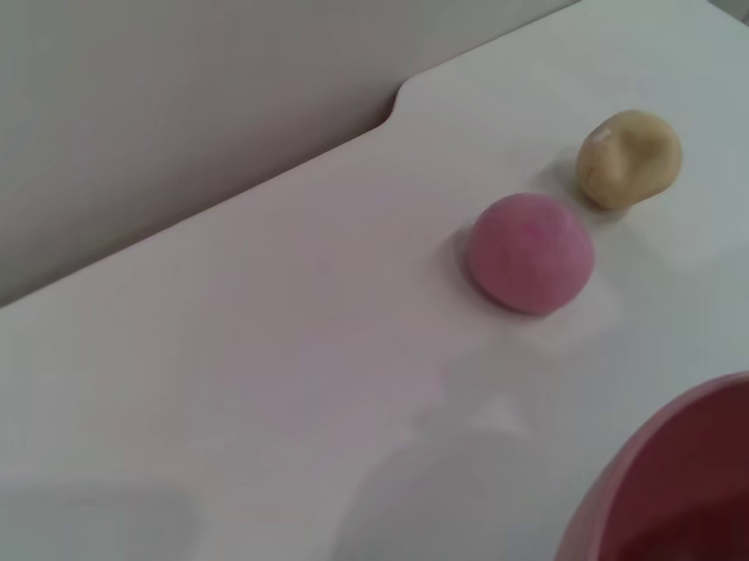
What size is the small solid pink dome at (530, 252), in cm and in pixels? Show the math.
True span ≈ 6.3 cm
Edges: (487, 210), (574, 296)
Apparent span = √((574 − 487)² + (296 − 210)²) = 122 px
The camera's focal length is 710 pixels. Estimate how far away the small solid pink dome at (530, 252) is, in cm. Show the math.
Depth = focal length × true span ÷ apparent span = 710 × 6.3 ÷ 122 = 36.7 cm
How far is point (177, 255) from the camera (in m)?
0.35
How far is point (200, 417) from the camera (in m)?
0.30
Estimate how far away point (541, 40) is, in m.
0.56
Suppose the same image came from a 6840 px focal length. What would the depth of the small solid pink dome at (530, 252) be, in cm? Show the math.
Depth = focal length × true span ÷ apparent span = 6840 × 6.3 ÷ 122 = 353.2 cm
